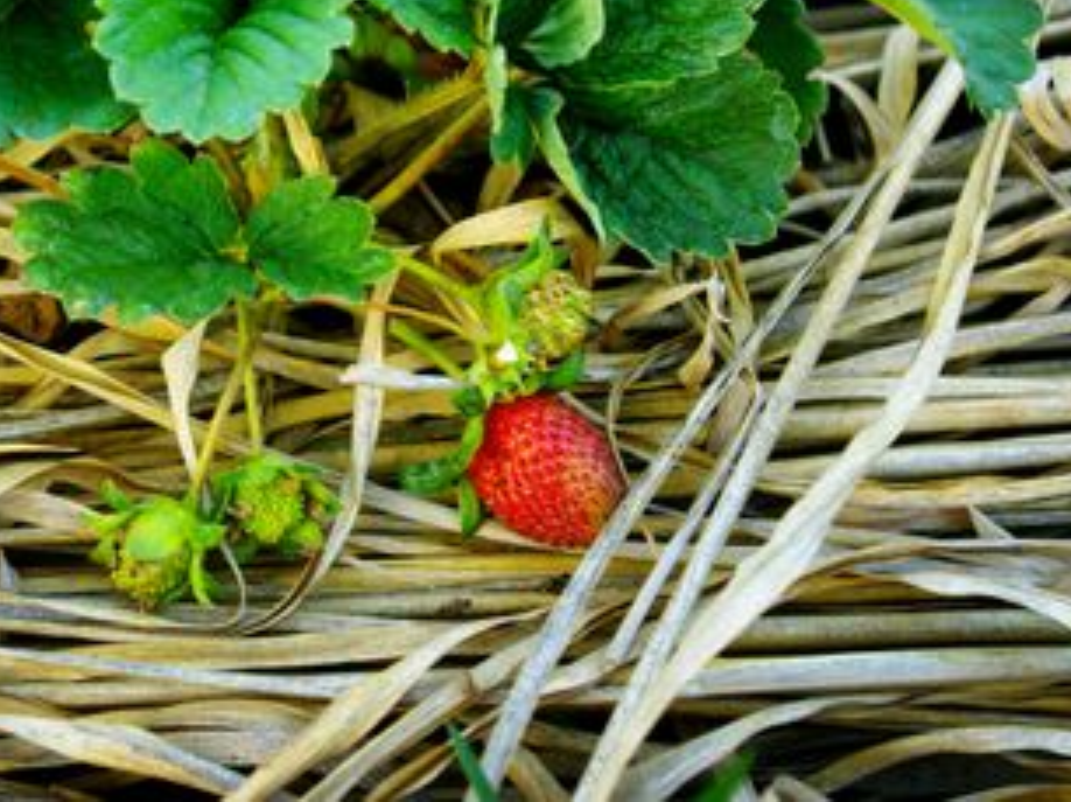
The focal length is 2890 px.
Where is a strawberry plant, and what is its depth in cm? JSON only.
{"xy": [239, 5], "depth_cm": 53.4}
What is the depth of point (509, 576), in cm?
54.1
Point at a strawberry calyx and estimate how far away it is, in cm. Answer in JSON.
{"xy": [155, 548], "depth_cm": 52.0}
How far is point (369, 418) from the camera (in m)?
0.545
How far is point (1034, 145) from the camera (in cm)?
60.7
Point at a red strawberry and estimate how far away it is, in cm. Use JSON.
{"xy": [547, 471], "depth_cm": 52.4}
